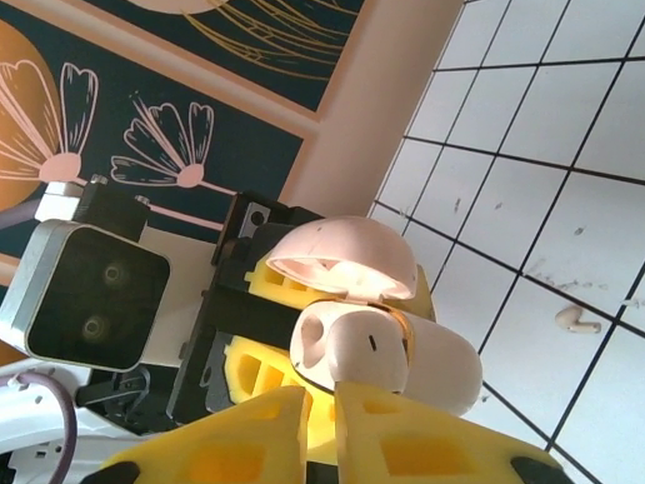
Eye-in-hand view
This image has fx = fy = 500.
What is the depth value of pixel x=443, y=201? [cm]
57.5 cm
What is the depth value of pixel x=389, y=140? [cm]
74.2 cm
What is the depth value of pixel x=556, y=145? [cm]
45.1 cm
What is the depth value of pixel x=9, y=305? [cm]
14.5 cm
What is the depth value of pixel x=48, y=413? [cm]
31.9 cm
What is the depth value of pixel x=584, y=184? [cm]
41.2 cm
